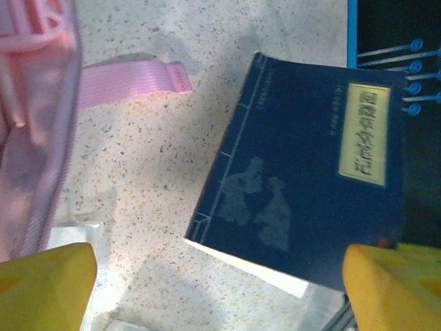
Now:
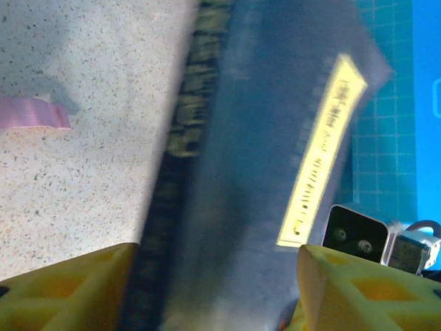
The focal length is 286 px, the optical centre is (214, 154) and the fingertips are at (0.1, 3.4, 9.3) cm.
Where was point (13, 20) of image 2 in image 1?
out of view
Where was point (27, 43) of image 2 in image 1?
out of view
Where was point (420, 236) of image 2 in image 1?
out of view
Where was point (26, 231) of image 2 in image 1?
[157, 207]
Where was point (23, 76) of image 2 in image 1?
[139, 36]
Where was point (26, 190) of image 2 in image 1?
[153, 164]
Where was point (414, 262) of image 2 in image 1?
out of view
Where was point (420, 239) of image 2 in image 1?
out of view
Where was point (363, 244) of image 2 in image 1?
out of view
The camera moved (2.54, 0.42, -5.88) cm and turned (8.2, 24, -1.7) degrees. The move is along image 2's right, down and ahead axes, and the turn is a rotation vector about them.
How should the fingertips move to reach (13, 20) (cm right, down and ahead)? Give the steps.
In image 1: out of view, so can't triangulate
Depth ≈ 23.9 cm
Right of the camera ≈ -17.0 cm
Down from the camera ≈ -11.4 cm
Offset = (right, down, depth) − fingertips = (-17.0, -11.4, 23.9) − (0.1, 3.4, 9.3) = (-17.1, -14.8, 14.6) cm
Between the fingers? no
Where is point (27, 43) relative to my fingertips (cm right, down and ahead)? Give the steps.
In image 1: out of view, so can't triangulate
Depth ≈ 25.0 cm
Right of the camera ≈ -16.6 cm
Down from the camera ≈ -9.9 cm
Offset = (right, down, depth) − fingertips = (-16.6, -9.9, 25.0) − (0.1, 3.4, 9.3) = (-16.7, -13.3, 15.7) cm
Between the fingers? no
